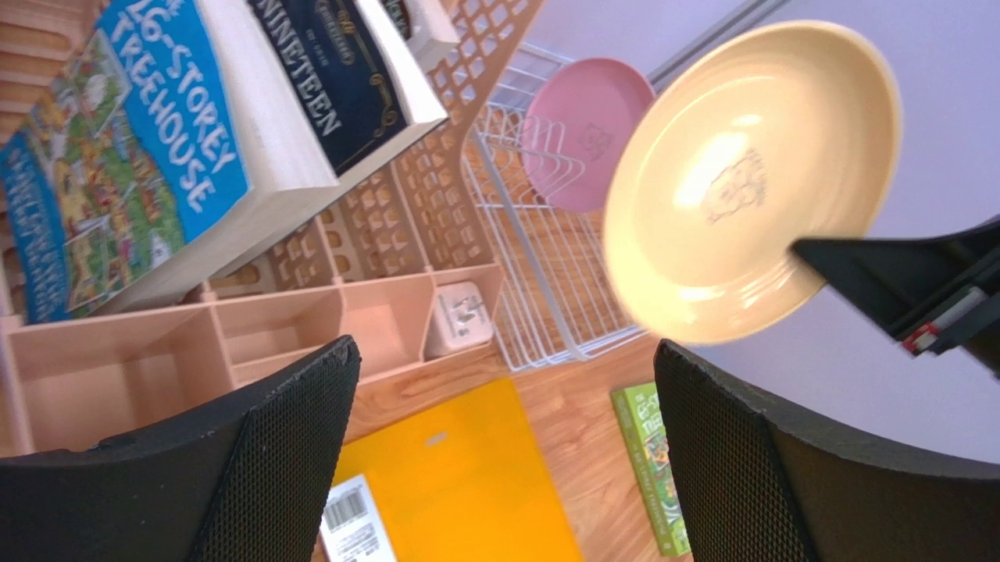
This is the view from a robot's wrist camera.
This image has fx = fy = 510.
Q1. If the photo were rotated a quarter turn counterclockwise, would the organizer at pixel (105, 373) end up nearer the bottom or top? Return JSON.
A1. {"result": "bottom"}

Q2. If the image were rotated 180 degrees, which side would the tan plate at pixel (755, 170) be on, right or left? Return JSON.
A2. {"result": "left"}

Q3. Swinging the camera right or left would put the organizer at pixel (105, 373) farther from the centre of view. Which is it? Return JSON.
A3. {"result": "right"}

